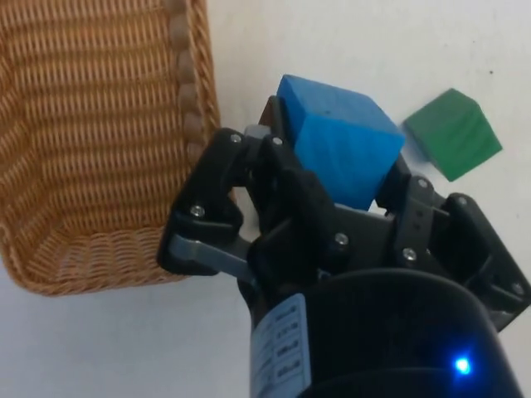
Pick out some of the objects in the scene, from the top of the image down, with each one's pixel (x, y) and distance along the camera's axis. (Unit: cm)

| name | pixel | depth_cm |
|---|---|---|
| brown wicker basket | [107, 107] | 41.3 |
| green block | [453, 130] | 40.1 |

